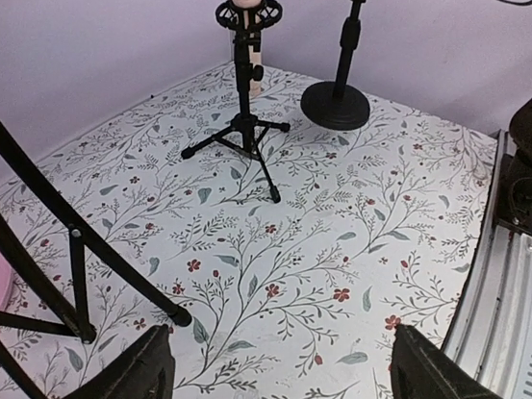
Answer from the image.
Give the distance from the end effector fingertips to the black round-base clip stand located at (336, 106).
approx. 42.5 cm
